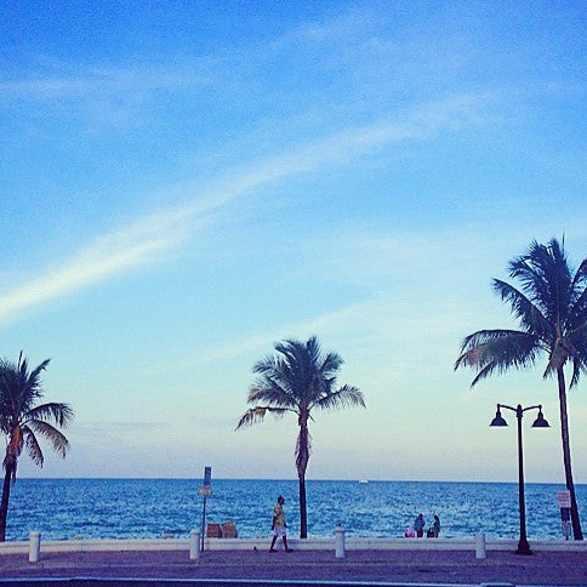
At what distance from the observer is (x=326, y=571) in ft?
63.9

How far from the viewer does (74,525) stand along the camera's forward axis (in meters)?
74.7

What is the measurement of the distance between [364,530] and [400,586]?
231 ft

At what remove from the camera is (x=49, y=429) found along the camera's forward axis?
104 ft

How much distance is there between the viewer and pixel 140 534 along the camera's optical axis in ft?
213

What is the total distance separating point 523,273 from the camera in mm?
31128

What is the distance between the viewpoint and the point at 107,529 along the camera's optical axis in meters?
71.1

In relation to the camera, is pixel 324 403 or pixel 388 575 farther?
pixel 324 403

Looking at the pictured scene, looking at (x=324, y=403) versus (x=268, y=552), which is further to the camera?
(x=324, y=403)

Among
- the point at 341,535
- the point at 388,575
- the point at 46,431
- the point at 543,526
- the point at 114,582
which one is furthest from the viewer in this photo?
the point at 543,526

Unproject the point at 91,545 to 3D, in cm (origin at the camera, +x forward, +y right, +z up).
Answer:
(2471, -677, -845)

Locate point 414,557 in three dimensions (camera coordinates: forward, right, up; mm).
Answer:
(23145, 3793, -8301)

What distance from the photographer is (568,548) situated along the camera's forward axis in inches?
1014

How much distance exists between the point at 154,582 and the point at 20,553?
24.1m

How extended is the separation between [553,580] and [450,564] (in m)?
3.88

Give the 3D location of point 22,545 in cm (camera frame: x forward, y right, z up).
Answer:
(2461, -906, -842)

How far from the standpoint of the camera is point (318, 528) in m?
73.8

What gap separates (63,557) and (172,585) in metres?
22.6

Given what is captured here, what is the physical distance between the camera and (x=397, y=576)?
723 inches

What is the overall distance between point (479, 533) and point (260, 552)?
23.7ft

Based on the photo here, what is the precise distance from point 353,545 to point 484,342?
1039 centimetres

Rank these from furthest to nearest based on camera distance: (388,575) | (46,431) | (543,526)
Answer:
(543,526)
(46,431)
(388,575)

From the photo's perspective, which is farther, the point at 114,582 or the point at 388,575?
the point at 388,575
